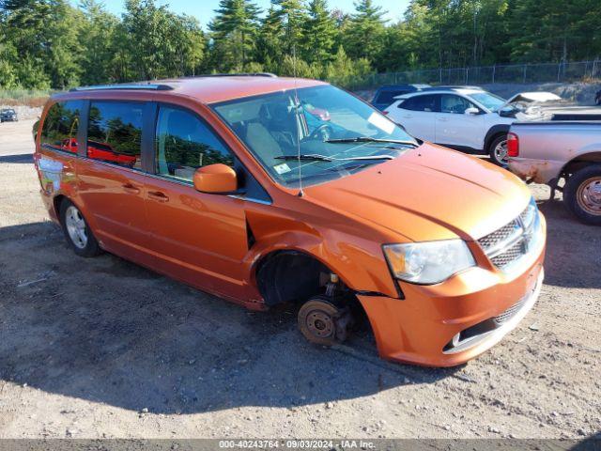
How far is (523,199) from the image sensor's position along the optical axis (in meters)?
3.66

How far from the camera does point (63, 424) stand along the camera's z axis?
311 centimetres

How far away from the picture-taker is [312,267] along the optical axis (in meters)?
3.76

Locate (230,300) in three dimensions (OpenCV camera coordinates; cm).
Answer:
(-55, 59, 405)

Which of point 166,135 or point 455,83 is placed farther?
point 455,83

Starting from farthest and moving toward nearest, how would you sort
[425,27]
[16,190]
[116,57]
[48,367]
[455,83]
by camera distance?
[116,57] > [425,27] > [455,83] > [16,190] > [48,367]

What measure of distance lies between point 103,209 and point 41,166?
62.3 inches

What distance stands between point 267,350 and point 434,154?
2.11 metres

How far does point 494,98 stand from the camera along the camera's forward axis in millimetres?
11703

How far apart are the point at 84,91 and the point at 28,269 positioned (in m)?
2.05

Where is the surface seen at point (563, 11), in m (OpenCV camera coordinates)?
(22.87, -18.55, 44.59)

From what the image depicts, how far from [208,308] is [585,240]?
4.08 meters

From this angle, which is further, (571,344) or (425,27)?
(425,27)

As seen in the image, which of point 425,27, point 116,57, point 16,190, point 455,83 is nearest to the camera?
point 16,190

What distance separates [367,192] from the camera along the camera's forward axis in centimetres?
340

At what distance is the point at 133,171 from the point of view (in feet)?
14.7

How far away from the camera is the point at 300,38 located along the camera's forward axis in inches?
2405

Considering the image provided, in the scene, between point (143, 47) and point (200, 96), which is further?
point (143, 47)

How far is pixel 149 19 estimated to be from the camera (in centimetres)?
6731

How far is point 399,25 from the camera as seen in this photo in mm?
65562

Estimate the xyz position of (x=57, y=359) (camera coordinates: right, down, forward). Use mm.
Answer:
(-1811, 999, 3832)

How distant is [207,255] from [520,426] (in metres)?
2.44

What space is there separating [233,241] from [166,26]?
235ft
